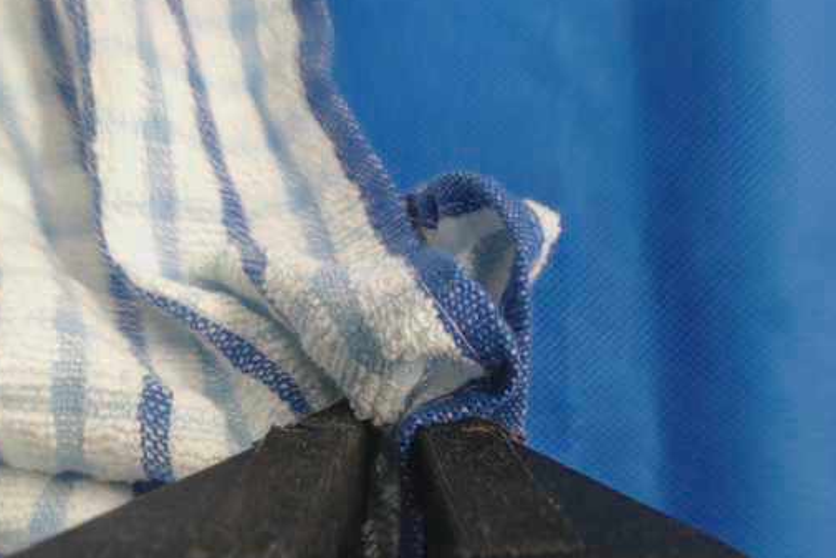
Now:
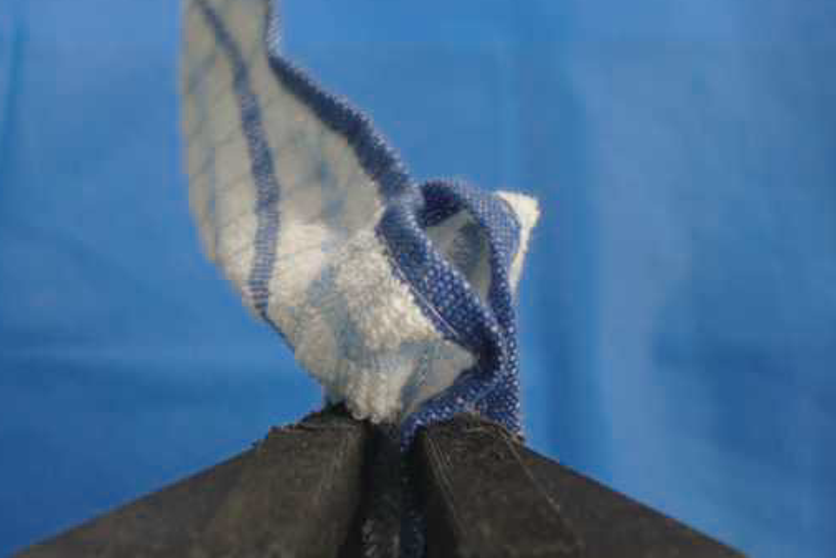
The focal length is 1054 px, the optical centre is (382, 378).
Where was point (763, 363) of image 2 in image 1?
out of view
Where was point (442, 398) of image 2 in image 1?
moved
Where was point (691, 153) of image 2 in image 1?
out of view
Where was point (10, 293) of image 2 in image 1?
out of view
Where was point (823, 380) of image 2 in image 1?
out of view
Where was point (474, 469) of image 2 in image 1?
on the gripper
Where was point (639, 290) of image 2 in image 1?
out of view
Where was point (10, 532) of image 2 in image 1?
out of view
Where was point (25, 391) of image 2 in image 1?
out of view
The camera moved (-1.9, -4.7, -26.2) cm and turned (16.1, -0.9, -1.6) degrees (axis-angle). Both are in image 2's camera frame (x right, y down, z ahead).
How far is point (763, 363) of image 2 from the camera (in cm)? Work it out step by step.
Match in image 1: out of view, so can't triangulate
Depth ≈ 53.7 cm
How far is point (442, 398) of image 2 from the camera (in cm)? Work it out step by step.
Match in image 1: it moved, so can't triangulate
Depth ≈ 13.6 cm
